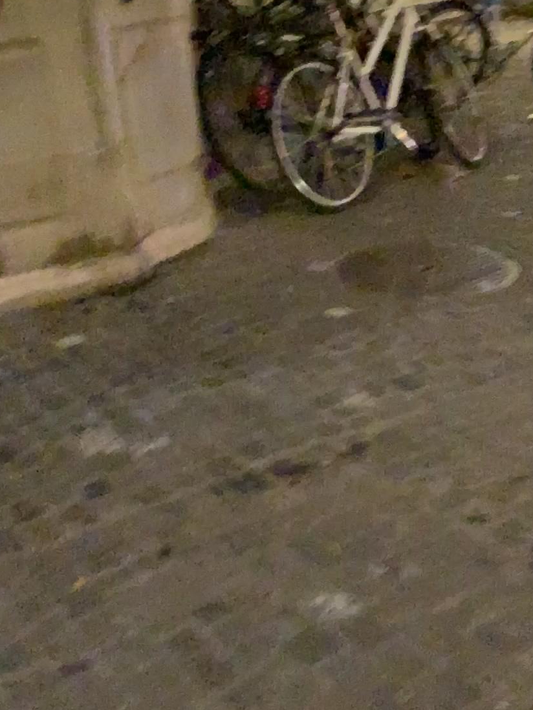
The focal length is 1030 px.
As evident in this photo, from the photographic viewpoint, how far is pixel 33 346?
135 inches

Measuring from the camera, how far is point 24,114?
3653mm

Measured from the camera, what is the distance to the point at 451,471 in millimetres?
2580

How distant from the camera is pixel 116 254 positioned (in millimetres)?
3974

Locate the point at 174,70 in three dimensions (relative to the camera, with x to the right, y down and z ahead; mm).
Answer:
(-374, -1166, 4373)

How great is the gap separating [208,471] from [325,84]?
114 inches

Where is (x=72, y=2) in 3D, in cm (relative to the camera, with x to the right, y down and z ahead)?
(-65, -119, 364)

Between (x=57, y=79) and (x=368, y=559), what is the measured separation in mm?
2235

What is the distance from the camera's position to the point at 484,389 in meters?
3.04

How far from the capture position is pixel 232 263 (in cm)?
412

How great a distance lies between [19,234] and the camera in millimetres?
3742

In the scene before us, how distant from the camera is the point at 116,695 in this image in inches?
73.0

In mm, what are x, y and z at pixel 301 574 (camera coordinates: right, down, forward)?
(74, 474, 2195)

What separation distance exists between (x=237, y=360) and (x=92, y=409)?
526mm

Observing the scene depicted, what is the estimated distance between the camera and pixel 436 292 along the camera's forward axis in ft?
12.6

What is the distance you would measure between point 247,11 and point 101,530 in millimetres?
3316
